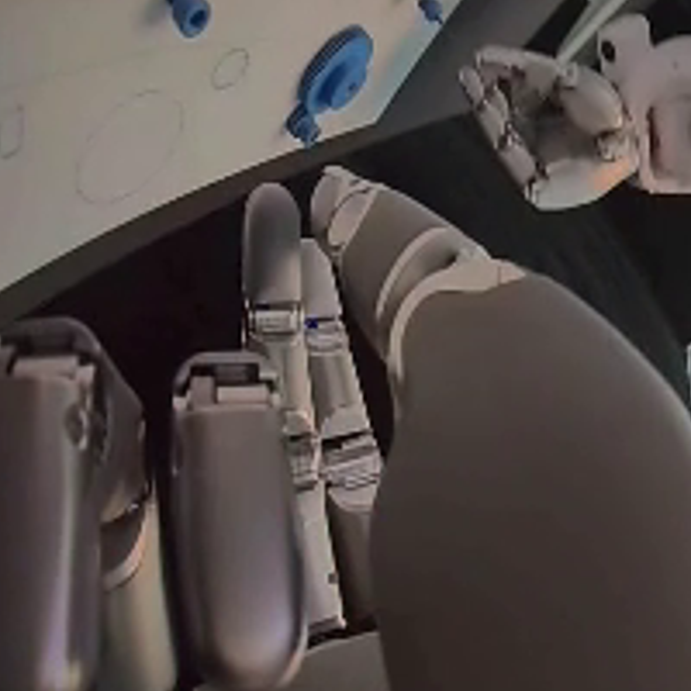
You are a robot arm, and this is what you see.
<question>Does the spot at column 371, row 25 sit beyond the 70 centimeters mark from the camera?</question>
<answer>No</answer>
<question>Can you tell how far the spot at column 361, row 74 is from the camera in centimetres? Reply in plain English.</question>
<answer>Close to 31.3 centimeters.</answer>
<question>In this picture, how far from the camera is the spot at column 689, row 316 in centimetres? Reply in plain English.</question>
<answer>Its depth is about 275.4 centimeters.</answer>
